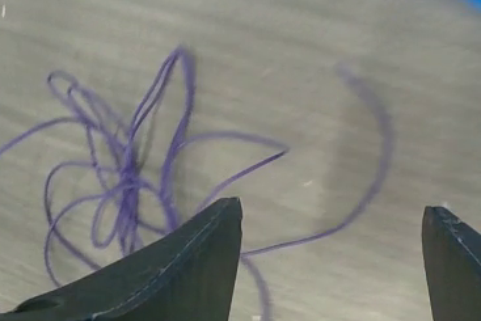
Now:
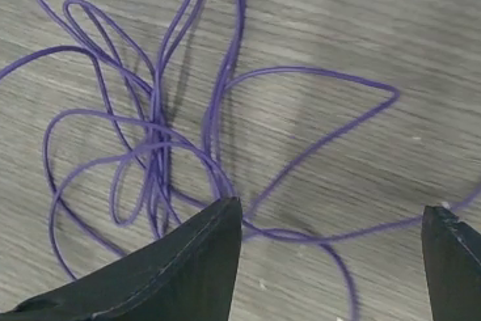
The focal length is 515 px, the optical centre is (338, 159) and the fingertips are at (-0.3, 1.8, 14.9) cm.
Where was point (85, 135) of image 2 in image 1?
[76, 181]
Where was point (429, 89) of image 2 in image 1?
[315, 149]
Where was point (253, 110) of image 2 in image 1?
[198, 163]
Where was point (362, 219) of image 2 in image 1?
[269, 240]
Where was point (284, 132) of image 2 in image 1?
[218, 179]
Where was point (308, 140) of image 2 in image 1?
[234, 185]
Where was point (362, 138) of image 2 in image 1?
[270, 183]
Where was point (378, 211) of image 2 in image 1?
[280, 234]
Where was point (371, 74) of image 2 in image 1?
[277, 138]
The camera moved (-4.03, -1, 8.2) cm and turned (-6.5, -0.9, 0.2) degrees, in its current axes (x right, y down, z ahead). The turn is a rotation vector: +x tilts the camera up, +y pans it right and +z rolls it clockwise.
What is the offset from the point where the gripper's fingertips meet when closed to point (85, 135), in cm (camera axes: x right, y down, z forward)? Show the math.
In image 1: (76, 181)
Lens distortion: small, but the shift is too small to rely on once the turn is undone
Depth by eye: about 21.9 cm
Right of the camera = (x - centre x) * depth / focal length = (85 - 338) * 21.9 / 515 = -10.8 cm
Down from the camera = (y - centre y) * depth / focal length = (135 - 159) * 21.9 / 515 = -1.0 cm
From the fingertips = (right, down, depth) - fingertips = (-10.8, -1.0, 21.9) - (-0.3, 1.8, 14.9) = (-10.5, -2.8, 7.0) cm
Would closing now pinch that exact spot? no
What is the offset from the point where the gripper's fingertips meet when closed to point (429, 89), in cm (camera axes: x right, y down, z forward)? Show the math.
In image 1: (315, 149)
Lens distortion: small
With the camera's turn undone = (315, 149) rotated by (6.5, 0.9, -0.2) degrees = (323, 90)
Disparity in x = 323 - 429 = -106 px
Pixels from centre = 323 - 338 = -15 px
Depth = (focal length * move right - pixels from centre * move ahead) / disparity = (515 * (-4.03) - (-15) * 8.2) / (-106) = (-2075.45 - (-123)) / (-106) = -1952.45 / (-106) = 18.4 cm
Right of the camera = (x - centre x) * depth / focal length = (429 - 338) * 18.4 / 515 = 3.3 cm
Down from the camera = (y - centre y) * depth / focal length = (89 - 159) * 18.4 / 515 = -2.5 cm
From the fingertips = (right, down, depth) - fingertips = (3.3, -2.5, 18.4) - (-0.3, 1.8, 14.9) = (3.6, -4.3, 3.5) cm
Would closing now pinch that exact spot? no
